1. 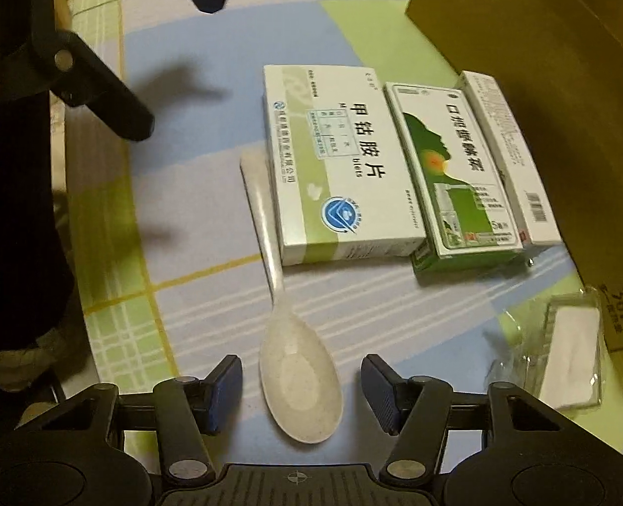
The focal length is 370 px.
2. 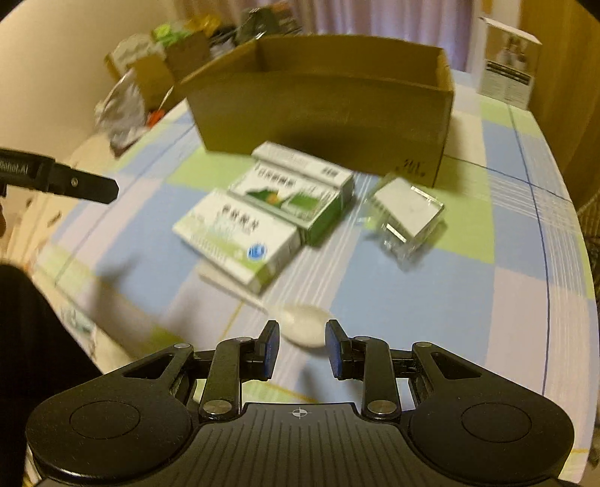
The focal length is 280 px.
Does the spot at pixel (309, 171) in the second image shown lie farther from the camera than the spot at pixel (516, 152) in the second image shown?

Nope

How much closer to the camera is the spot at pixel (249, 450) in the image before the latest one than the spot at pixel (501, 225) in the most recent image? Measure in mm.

125 mm

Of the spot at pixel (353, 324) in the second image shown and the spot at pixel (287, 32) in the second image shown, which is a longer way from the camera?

The spot at pixel (287, 32) in the second image shown

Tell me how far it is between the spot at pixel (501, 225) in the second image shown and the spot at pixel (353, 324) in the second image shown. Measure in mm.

Roughly 235 mm

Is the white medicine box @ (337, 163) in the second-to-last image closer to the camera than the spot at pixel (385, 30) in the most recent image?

Yep

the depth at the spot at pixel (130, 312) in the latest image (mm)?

Roughly 276 mm

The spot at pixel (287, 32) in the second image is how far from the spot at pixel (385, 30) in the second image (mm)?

Roughly 1036 mm

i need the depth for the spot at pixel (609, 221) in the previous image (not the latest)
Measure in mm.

Roughly 186 mm

